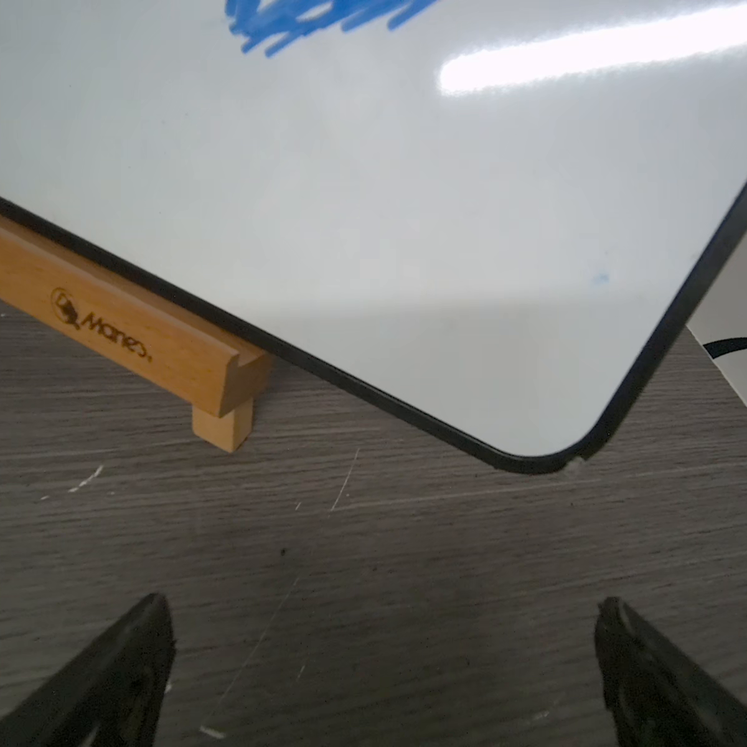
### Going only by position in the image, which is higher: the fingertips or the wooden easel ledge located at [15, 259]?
The wooden easel ledge located at [15, 259]

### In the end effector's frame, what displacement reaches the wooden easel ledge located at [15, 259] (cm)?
Left by 13.0 centimeters, then up by 5.8 centimeters, then forward by 7.9 centimeters

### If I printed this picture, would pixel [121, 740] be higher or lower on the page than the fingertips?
Lower

